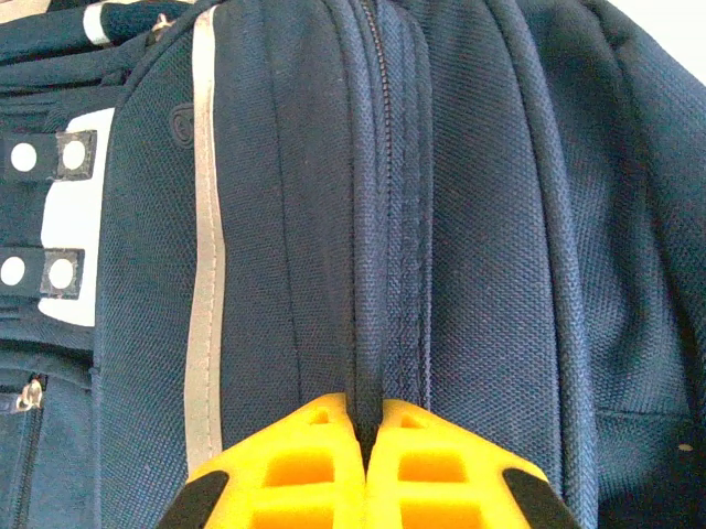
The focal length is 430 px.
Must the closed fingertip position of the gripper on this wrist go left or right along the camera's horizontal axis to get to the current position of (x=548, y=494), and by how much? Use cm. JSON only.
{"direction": "right", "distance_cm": 2.4}

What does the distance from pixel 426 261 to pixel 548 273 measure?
0.026 metres

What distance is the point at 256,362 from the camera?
0.118m

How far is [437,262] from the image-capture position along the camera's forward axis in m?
0.098

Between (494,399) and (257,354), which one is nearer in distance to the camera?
(494,399)

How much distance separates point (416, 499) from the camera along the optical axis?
58 millimetres

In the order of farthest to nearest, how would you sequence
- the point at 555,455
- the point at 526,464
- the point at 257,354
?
1. the point at 257,354
2. the point at 555,455
3. the point at 526,464

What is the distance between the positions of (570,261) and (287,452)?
6.7 centimetres

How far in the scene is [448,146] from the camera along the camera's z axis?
101mm

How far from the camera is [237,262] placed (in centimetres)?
12.4

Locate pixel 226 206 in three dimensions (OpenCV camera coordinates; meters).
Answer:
(-0.038, -0.017, 0.126)

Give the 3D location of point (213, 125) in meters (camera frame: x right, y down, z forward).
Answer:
(-0.042, -0.041, 0.126)

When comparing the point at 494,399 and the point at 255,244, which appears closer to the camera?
the point at 494,399

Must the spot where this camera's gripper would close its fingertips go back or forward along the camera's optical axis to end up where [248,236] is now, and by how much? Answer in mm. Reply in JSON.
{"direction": "forward", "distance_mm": 29}

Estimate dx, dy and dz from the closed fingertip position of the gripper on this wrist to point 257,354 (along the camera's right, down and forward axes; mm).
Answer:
(-29, -10, 25)

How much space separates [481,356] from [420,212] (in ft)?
0.111

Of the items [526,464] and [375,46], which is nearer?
[526,464]

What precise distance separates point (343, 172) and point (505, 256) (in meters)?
0.039

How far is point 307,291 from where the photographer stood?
0.109m

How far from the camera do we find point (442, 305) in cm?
9.6

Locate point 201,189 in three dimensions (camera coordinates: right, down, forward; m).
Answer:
(-0.047, -0.023, 0.129)

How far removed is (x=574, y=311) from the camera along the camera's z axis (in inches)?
3.45

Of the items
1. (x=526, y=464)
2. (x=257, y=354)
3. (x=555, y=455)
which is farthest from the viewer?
(x=257, y=354)

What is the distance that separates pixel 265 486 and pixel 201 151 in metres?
0.100

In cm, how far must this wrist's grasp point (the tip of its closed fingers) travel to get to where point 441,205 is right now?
5.2

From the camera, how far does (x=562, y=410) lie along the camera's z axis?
0.282 feet
